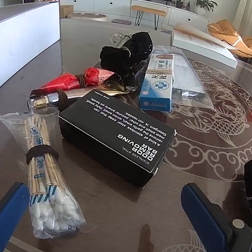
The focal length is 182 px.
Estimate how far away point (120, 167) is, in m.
0.159
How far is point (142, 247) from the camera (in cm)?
12.6
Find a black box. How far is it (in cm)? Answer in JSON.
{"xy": [117, 137], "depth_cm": 15.8}
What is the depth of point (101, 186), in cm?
16.3
